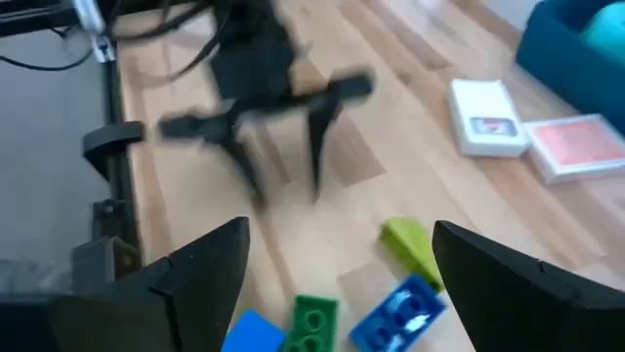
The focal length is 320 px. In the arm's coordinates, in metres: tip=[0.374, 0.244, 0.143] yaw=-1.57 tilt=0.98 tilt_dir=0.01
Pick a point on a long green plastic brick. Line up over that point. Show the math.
Long green plastic brick: at (313, 323)
Going straight down, the gripper lands at: (331, 316)
Offset right in the picture ≈ -0.012 m
Offset up in the picture ≈ -0.004 m
Picture right, in the arm's axes = (cos(yaw), sin(yaw)) = (cos(-1.57), sin(-1.57)) = (0.001, -1.000)
Picture up, in the arm's axes = (-sin(yaw), cos(yaw)) = (1.000, 0.001)
Move = offset right × picture right + offset up × picture up = -0.012 × (0.001, -1.000) + (-0.004) × (1.000, 0.001) = (-0.004, 0.012) m
Target = tip + move = (0.374, 0.244) + (-0.004, 0.012) = (0.370, 0.256) m
Length of the move = √((-0.004)² + 0.012²) = 0.013 m
Lined up before the move (within 0.02 m)? 0.013 < 0.02, so yes
